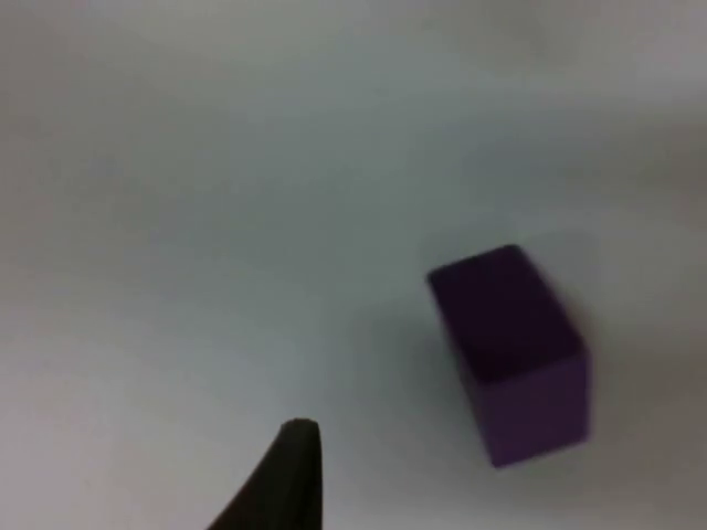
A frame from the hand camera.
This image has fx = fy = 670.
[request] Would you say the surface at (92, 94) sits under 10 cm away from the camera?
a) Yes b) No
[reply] b
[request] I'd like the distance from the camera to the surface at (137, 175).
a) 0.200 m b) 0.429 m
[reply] a
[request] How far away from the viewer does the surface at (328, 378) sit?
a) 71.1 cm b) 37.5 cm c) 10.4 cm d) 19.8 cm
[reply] d
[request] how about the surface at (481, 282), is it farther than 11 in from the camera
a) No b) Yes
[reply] a
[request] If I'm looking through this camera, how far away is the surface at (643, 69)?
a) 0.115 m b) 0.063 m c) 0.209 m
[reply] c
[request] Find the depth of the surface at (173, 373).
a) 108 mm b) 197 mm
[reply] b
